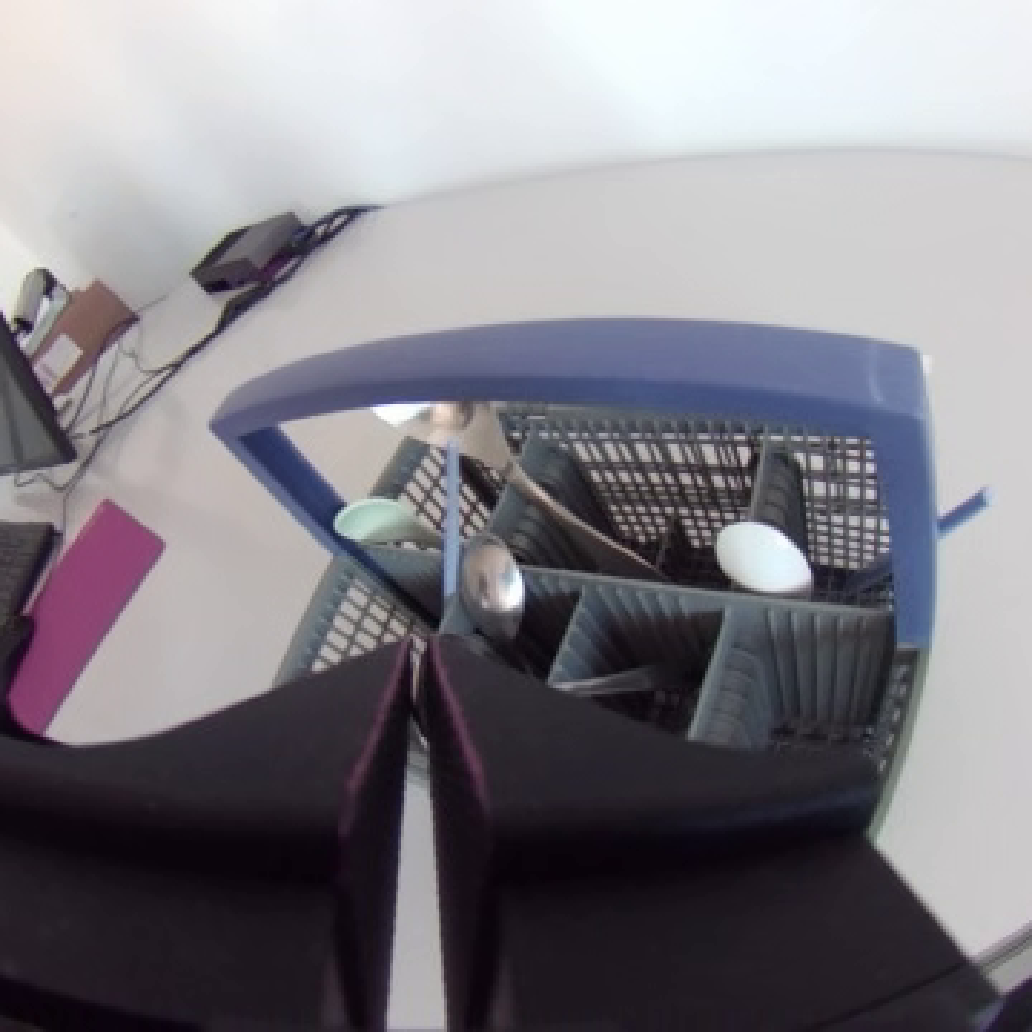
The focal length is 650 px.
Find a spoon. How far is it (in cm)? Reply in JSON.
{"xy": [374, 520], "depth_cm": 26.3}
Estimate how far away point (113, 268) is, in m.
1.771
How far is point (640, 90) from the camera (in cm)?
53.2
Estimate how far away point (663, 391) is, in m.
0.110
